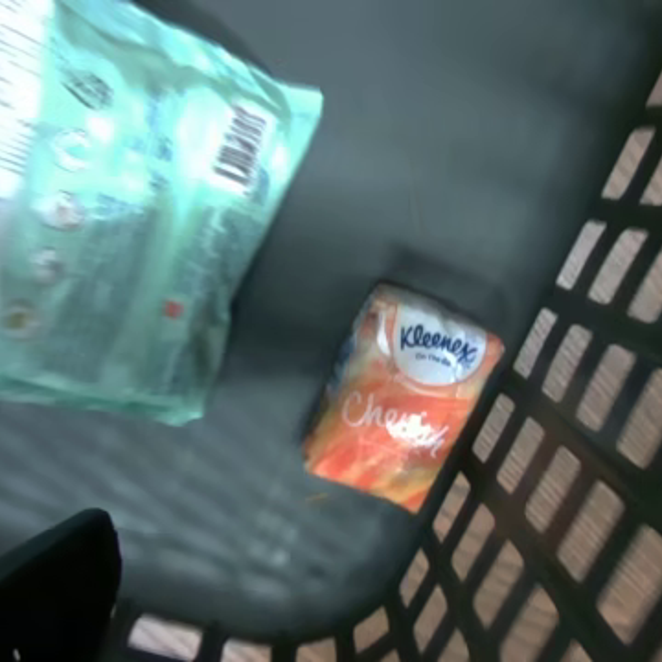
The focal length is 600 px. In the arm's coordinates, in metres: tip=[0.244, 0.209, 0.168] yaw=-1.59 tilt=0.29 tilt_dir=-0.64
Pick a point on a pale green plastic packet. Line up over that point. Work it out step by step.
Pale green plastic packet: pixel (173, 131)
Spot straight below the gripper: (347, 350)
Offset right in the picture ~ -0.052 m
Offset up in the picture ~ 0.074 m
Picture right, in the arm's axes = (cos(yaw), sin(yaw)) = (cos(-1.59), sin(-1.59)) = (-0.019, -1.000)
Picture up, in the arm's axes = (-sin(yaw), cos(yaw)) = (1.000, -0.019)
Move = offset right * picture right + offset up * picture up = -0.052 * (-0.019, -1.000) + 0.074 * (1.000, -0.019) = (0.075, 0.051) m
New position = tip + move = (0.244, 0.209) + (0.075, 0.051) = (0.319, 0.260) m
Distance to move = sqrt(0.075**2 + 0.051**2) = 0.091 m
Lined up to begin with (within 0.02 m)? 0.091 >= 0.02, so no
